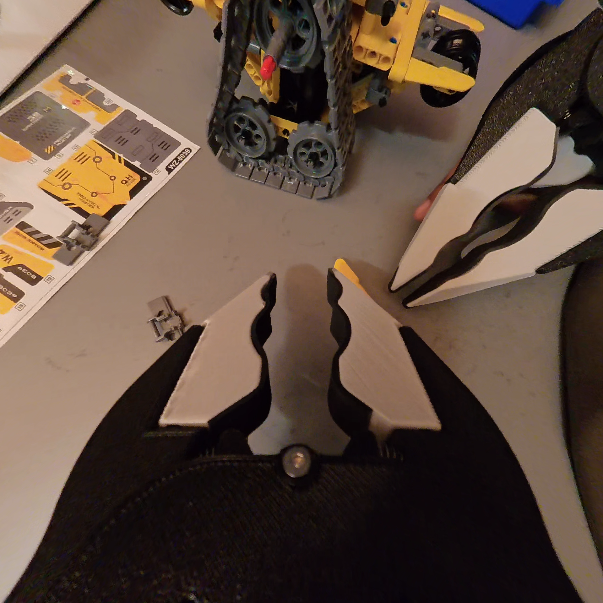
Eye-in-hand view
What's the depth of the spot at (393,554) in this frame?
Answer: 4.1 centimetres.
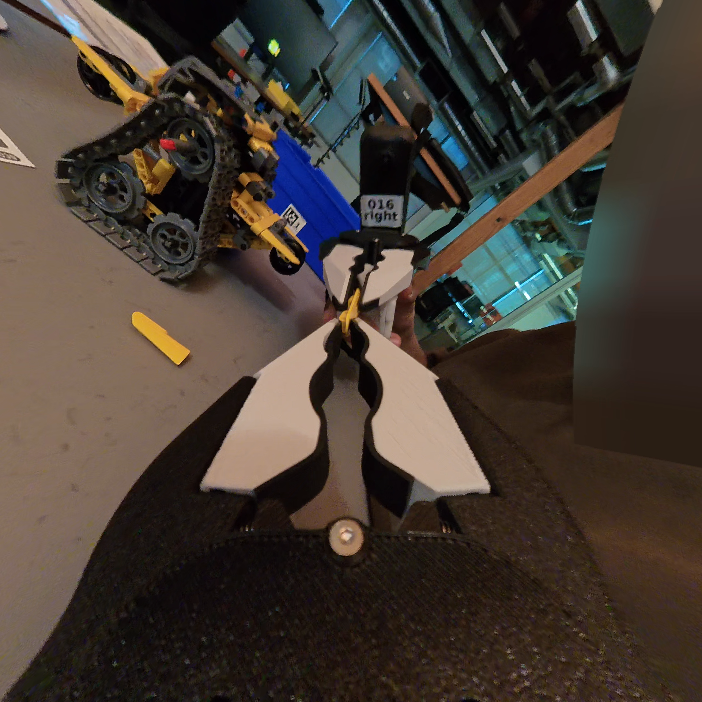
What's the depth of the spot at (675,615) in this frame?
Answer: 13.9 centimetres.
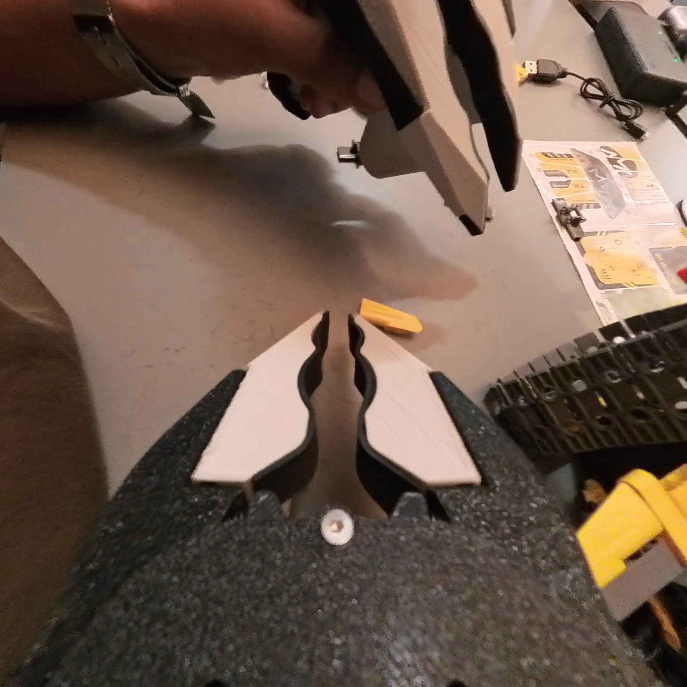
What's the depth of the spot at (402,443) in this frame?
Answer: 7.2 centimetres.
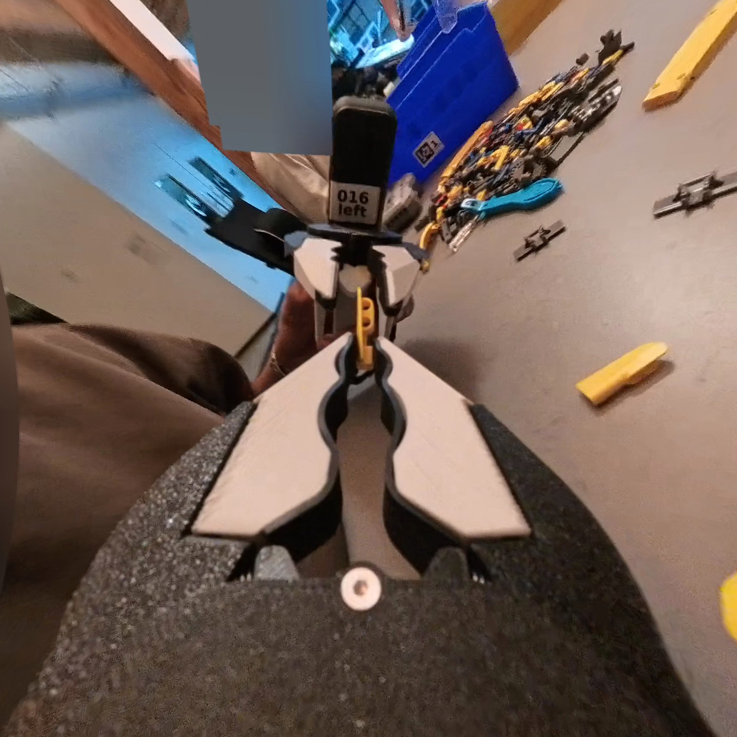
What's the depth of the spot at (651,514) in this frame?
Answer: 13.2 centimetres.
